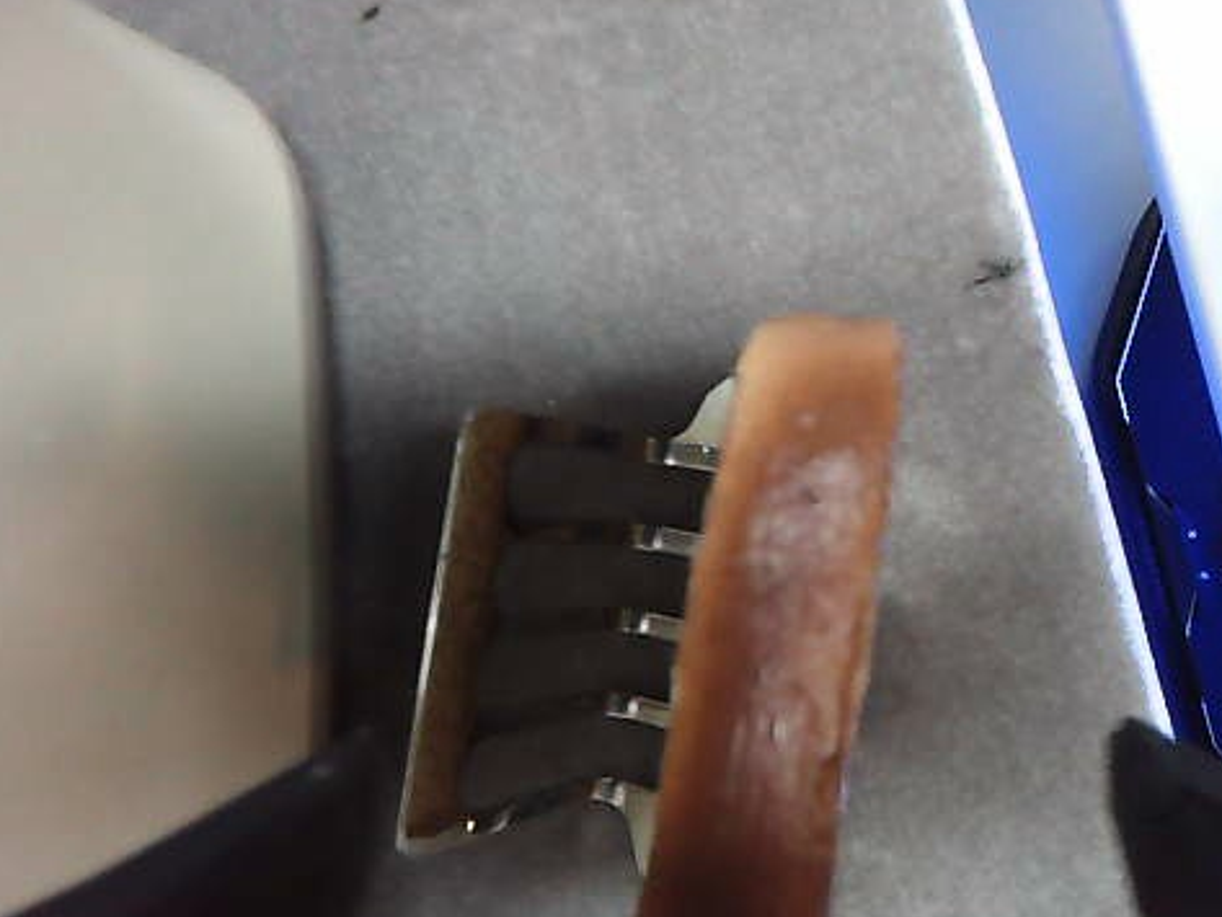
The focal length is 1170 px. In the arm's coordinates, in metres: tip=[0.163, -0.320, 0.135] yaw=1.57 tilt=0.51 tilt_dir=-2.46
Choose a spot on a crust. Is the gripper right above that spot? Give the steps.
Crust: pixel (766, 732)
Going straight down, the gripper lands at: (755, 808)
Offset right in the image ~ 0.007 m
Offset up in the image ~ 0.011 m
Image right, in the arm's axes = (cos(yaw), sin(yaw)) = (cos(1.57), sin(1.57)) = (0.001, 1.000)
Image up, in the arm's axes = (-sin(yaw), cos(yaw)) = (-1.000, 0.001)
Move = offset right * image right + offset up * image up = 0.007 * (0.001, 1.000) + 0.011 * (-1.000, 0.001) = (-0.011, 0.007) m
Target = tip + move = (0.163, -0.320) + (-0.011, 0.007) = (0.152, -0.313) m
Length of the move = sqrt((-0.011)**2 + 0.007**2) = 0.013 m
Lined up (within 0.02 m)? 0.013 < 0.02, so yes
